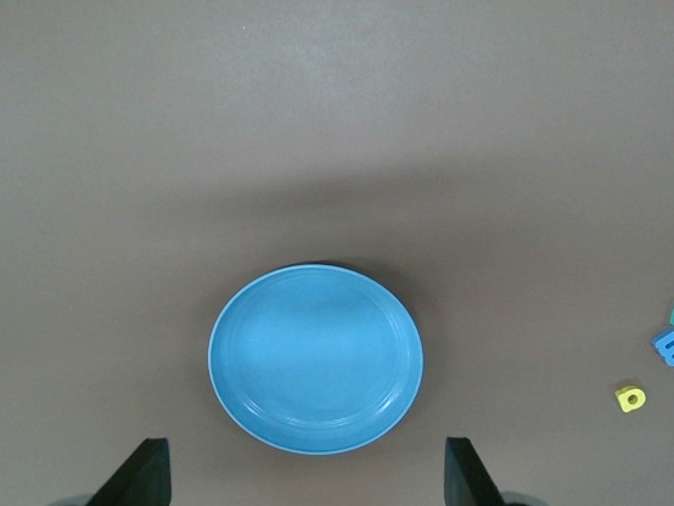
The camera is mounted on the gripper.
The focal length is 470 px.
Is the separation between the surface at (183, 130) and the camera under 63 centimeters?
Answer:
yes
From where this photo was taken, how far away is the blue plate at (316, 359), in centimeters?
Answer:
Looks like 45.0 centimeters.
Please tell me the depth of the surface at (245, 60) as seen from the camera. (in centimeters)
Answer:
Estimated at 38.4 centimeters.
